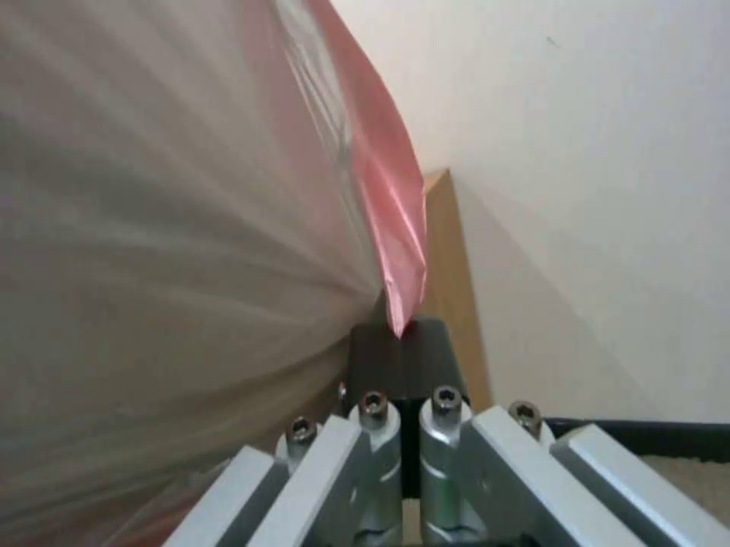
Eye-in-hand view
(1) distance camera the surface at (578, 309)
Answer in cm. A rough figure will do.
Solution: 65 cm
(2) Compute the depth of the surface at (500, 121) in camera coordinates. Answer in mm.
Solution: 607 mm
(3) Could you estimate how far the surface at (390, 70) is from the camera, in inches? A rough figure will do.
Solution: 26 in
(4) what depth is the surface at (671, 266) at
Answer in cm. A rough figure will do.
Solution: 57 cm
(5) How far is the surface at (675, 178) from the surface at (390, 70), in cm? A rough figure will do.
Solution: 46 cm
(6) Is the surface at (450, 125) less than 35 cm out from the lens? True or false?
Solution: false
